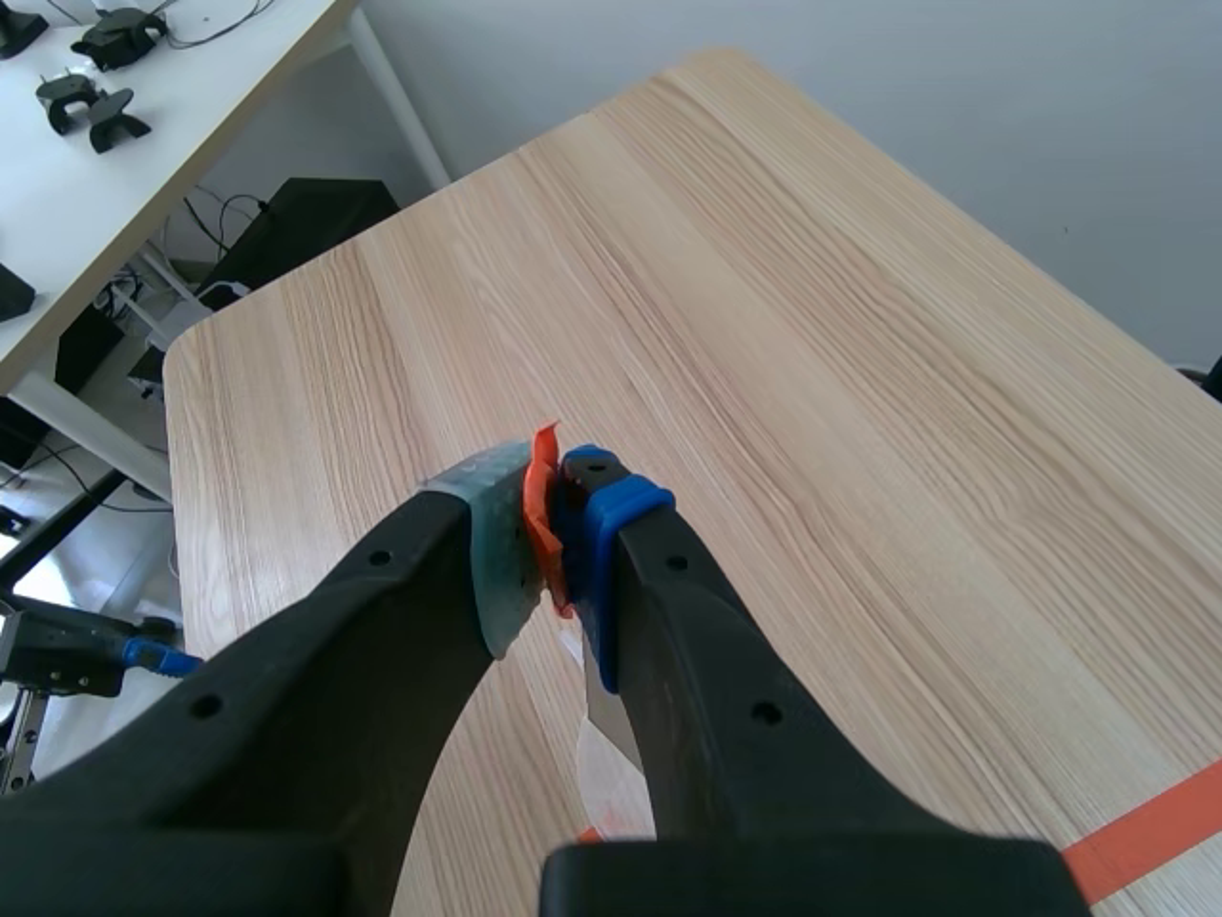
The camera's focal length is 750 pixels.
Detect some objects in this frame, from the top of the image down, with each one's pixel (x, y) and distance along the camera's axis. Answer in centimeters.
1. black plastic clip: [56, 96]; 99.0 cm
2. black plastic clip: [107, 117]; 91.9 cm
3. orange tape strip: [1144, 839]; 31.0 cm

